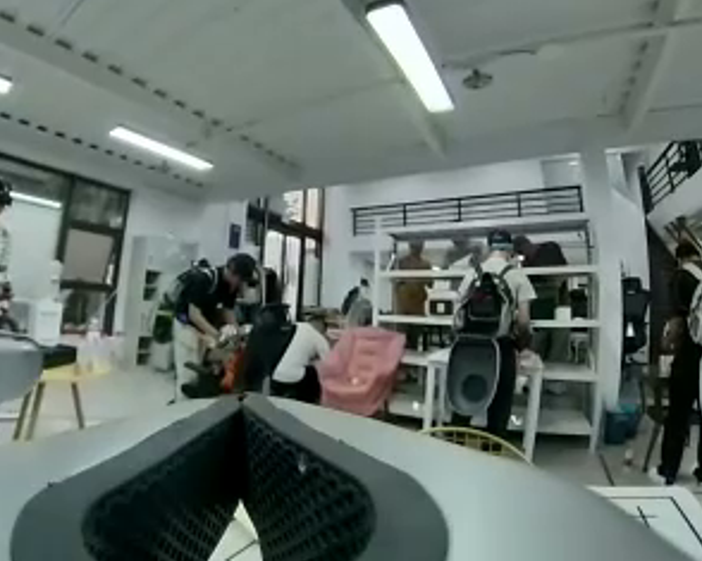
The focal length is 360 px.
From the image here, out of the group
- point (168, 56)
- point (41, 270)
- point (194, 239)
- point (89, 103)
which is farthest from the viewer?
point (194, 239)

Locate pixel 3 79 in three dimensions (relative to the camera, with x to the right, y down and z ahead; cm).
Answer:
(-232.4, -135.4, 145.4)

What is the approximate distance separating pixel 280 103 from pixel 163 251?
2629 millimetres

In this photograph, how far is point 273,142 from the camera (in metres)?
3.697

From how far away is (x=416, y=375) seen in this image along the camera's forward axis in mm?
4072

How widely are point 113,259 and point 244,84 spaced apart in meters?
3.148

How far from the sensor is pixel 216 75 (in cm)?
235.0

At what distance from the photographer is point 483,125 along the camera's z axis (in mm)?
3380

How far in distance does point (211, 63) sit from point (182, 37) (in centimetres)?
34.5

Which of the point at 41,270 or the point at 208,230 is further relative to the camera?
the point at 208,230

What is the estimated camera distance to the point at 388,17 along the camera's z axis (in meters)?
1.490

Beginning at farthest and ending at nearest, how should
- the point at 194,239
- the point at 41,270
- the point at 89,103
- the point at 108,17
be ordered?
the point at 194,239, the point at 41,270, the point at 89,103, the point at 108,17

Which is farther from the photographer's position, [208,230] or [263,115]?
[208,230]

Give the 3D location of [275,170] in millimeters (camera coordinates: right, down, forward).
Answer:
(-880, -1337, 4176)

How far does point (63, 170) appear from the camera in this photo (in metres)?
3.302

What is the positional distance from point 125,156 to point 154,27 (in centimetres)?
269.2

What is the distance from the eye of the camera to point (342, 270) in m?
7.625

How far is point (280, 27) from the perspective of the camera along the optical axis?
191.1 centimetres

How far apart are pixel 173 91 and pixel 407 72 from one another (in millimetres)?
1959

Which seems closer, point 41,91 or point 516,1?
point 516,1

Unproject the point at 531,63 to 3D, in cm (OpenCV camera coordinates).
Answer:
(141.2, -150.4, 235.8)

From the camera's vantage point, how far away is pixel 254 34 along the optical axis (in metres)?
1.947

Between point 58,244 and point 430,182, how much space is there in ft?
23.962
